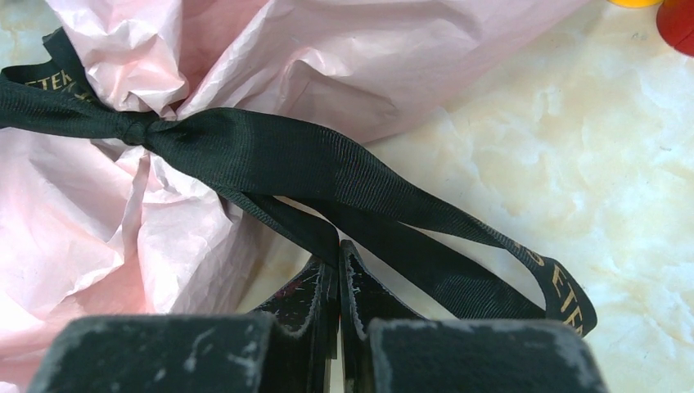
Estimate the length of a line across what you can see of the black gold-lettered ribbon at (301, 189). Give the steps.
Actual size ≈ 3.9 cm
Edge pixels: (283, 235), (327, 128)
Size in pixels = sqrt((327 - 283)^2 + (235 - 128)^2) = 116 px
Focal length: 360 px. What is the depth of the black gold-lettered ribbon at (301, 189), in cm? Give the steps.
Distance from the camera = focal length * actual size / size in pixels = 360 * 3.9 / 116 = 12.1 cm
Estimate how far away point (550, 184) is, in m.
0.160
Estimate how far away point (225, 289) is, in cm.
12.3
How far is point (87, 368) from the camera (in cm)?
3.0
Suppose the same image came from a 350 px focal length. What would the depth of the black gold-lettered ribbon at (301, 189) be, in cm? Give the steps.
Distance from the camera = focal length * actual size / size in pixels = 350 * 3.9 / 116 = 11.8 cm
